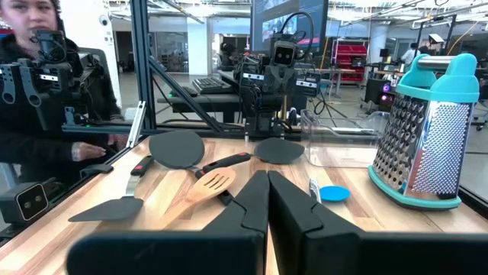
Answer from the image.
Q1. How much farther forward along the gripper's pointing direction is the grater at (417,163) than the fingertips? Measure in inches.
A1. roughly 10.8 in

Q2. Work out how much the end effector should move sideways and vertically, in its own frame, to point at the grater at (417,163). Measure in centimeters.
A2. right 27.6 cm / down 12.7 cm

